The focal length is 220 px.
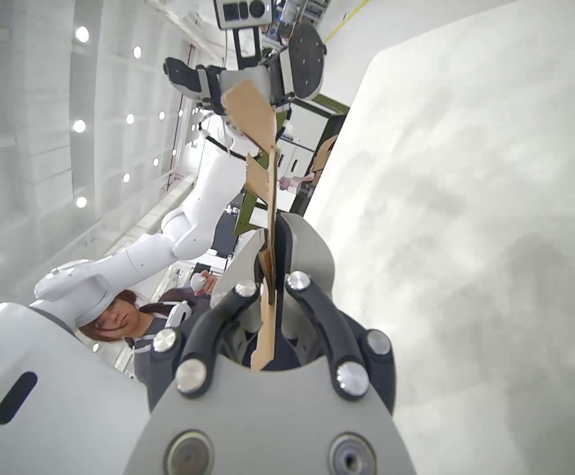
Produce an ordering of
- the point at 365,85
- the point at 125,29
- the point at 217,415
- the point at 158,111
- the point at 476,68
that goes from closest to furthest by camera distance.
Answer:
the point at 217,415 < the point at 476,68 < the point at 365,85 < the point at 125,29 < the point at 158,111

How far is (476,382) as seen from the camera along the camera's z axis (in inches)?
6.16

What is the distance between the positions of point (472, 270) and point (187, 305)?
0.944 metres

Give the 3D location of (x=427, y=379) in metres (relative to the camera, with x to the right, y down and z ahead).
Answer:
(0.148, 0.158, 0.197)

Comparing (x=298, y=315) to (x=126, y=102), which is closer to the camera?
(x=298, y=315)

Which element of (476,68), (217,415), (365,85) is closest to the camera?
(217,415)

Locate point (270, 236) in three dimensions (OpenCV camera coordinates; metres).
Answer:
(-0.006, 0.007, 0.114)

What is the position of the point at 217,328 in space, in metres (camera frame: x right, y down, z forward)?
(-0.021, 0.035, 0.070)

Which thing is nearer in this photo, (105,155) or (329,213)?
(329,213)

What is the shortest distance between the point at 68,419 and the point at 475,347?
1.646 ft

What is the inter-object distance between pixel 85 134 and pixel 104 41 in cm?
181.0

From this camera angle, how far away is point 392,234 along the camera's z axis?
0.996ft

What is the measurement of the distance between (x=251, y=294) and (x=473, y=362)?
0.216m

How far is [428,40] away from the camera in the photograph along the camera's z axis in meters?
0.319

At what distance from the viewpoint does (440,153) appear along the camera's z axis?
10.11 inches

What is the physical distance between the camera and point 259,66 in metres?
0.226

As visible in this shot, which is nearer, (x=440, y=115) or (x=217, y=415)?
(x=217, y=415)

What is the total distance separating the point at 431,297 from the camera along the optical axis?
22.2 centimetres

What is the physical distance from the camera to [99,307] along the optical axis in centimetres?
46.2

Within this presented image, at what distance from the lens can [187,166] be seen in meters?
7.010

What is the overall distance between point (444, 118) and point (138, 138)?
6.914 m

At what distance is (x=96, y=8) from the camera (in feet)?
10.610

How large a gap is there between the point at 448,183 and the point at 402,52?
319 millimetres
